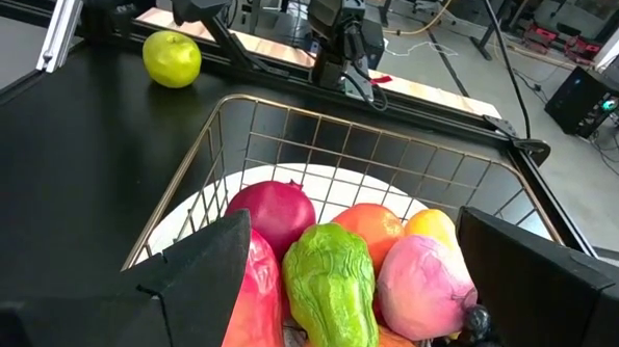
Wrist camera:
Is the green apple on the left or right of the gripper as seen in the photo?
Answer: Looks like left.
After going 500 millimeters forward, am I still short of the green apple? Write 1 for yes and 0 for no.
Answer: 0
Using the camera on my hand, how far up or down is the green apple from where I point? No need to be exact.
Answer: Just 42 millimeters up.
